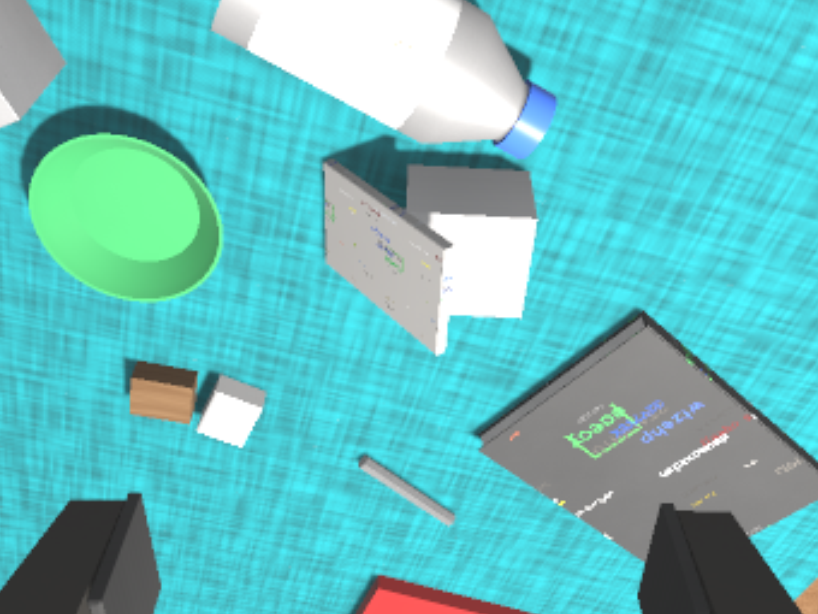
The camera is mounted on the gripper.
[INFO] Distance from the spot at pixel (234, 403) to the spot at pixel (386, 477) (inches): 4.4 in
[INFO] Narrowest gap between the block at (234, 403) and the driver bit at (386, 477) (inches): 2.9 in
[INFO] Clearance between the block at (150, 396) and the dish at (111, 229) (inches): 2.3 in
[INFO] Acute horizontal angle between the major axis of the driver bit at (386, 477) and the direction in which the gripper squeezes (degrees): 43°
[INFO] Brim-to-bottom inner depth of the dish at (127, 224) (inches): 0.6 in
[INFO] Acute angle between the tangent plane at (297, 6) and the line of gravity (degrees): 81°
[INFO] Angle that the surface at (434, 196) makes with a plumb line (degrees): 0°
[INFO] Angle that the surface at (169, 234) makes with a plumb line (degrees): 90°
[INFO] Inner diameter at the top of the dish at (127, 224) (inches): 3.5 in
